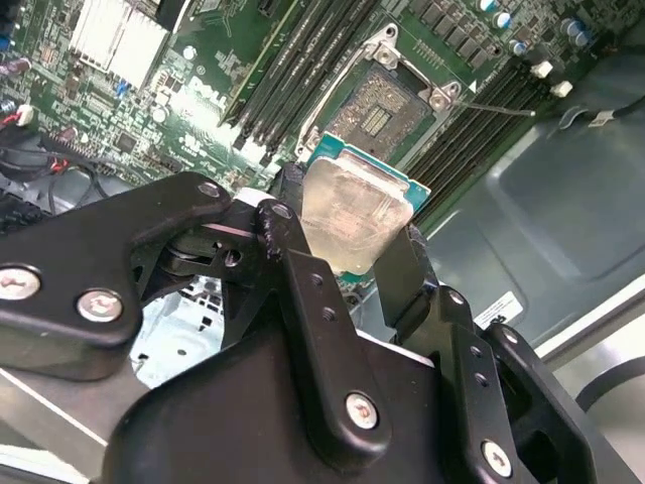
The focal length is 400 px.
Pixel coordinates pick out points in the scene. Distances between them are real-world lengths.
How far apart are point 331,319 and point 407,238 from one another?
73 millimetres

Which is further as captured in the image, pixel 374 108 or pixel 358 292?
pixel 358 292

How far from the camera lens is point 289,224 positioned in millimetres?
109

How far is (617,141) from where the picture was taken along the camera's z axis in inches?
8.57

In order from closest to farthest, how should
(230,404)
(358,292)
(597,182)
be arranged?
1. (230,404)
2. (597,182)
3. (358,292)

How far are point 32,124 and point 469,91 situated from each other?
0.962 feet

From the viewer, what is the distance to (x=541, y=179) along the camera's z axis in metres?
0.25

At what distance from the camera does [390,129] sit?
27.1 cm

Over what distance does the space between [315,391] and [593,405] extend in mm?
350

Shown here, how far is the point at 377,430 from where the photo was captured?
0.06 metres

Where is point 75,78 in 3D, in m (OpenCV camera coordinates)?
(-0.156, -0.103, 0.252)

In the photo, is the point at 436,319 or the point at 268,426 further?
the point at 436,319

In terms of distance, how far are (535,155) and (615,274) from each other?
0.11 m

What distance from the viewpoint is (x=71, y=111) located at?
0.864 ft

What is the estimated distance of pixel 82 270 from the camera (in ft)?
0.21

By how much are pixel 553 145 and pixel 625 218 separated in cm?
8.4

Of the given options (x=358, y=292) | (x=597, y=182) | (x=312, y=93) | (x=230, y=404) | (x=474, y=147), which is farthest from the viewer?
(x=358, y=292)

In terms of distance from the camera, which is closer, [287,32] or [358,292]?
[287,32]

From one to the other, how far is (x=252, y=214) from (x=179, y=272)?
26 mm

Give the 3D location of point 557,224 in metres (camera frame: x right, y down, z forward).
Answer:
(0.133, -0.009, 0.222)

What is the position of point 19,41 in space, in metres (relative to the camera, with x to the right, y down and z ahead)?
(-0.183, -0.120, 0.240)

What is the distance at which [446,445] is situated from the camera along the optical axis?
71mm

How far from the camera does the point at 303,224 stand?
0.15 m
